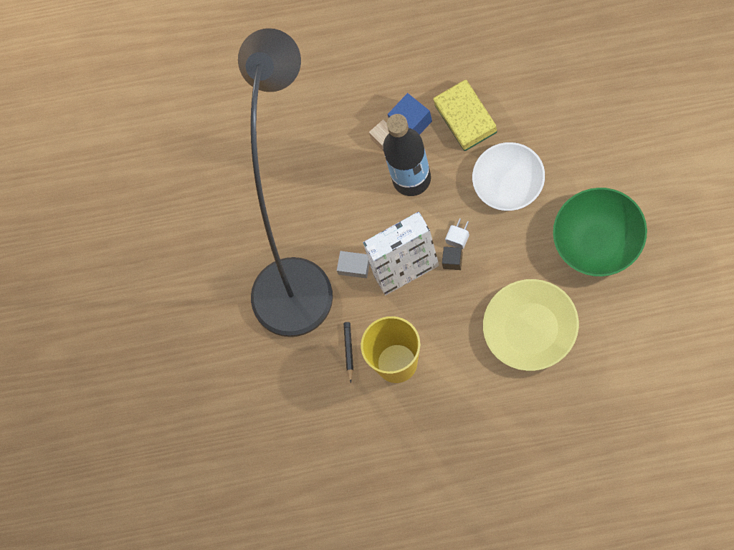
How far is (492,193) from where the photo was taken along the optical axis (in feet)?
14.523

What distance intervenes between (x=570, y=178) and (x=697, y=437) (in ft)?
1.469

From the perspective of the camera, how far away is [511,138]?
14.622 feet

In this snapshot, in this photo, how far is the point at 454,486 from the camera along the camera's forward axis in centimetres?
429.5

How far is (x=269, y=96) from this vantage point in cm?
452.1

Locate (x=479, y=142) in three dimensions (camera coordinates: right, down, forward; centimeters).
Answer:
(17.3, -20.3, 445.6)

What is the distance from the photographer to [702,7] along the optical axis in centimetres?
449.1

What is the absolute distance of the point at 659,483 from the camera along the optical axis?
4264 millimetres

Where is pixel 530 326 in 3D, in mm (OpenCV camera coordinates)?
(244, 77, 4356)

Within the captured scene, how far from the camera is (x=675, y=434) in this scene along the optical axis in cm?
428.4

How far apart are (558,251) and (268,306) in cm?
44.5

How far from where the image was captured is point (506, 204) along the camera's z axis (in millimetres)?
4414

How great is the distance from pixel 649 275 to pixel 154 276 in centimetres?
75.3

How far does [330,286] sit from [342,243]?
7.5 cm
